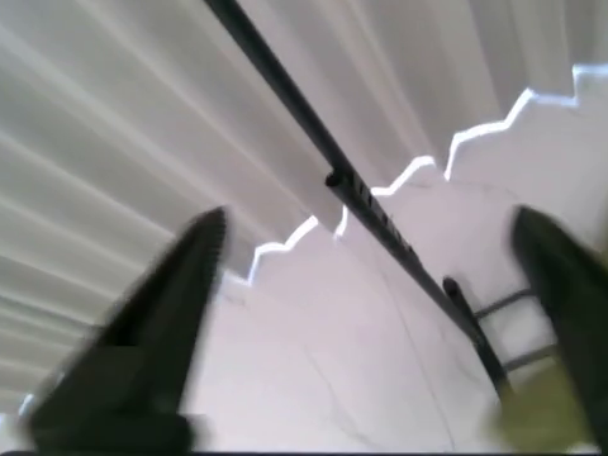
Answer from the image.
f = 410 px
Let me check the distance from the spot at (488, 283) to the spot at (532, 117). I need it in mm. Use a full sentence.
The Euclidean distance from the spot at (488, 283) to the spot at (532, 117) measures 560 millimeters.
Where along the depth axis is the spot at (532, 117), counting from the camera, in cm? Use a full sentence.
The spot at (532, 117) sits 119.8 centimeters from the camera.
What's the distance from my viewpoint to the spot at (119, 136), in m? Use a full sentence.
The spot at (119, 136) is at a depth of 1.039 meters.
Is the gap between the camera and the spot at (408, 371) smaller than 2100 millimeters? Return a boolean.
True
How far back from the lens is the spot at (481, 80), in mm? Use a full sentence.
The distance from the camera to the spot at (481, 80) is 1118 millimeters.
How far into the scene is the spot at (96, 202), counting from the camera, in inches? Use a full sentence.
The spot at (96, 202) appears at a camera distance of 45.0 inches.
